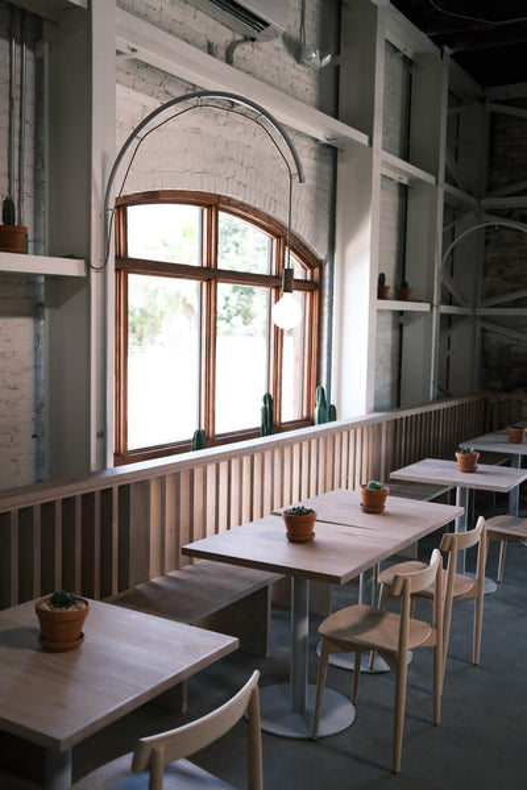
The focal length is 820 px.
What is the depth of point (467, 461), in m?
5.62
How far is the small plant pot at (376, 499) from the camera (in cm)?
433.2
